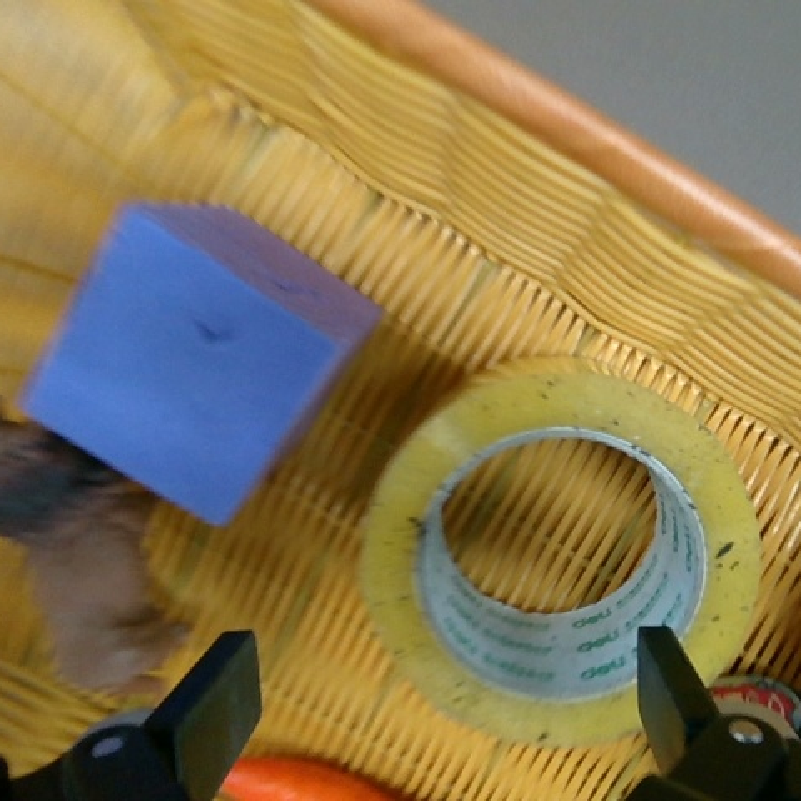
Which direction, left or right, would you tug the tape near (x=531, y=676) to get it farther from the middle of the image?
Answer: right
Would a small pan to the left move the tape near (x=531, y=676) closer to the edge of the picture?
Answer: yes
